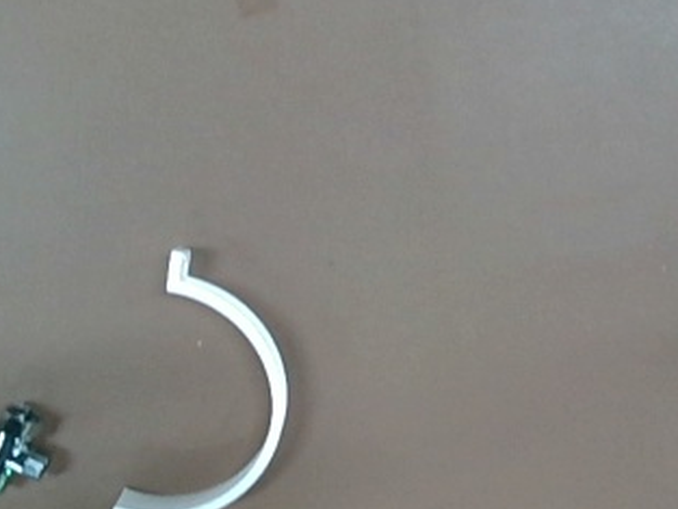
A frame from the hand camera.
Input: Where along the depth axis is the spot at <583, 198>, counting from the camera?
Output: 530 mm
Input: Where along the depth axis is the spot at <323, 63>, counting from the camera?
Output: 526 mm
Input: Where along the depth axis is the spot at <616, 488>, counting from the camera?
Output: 552 mm
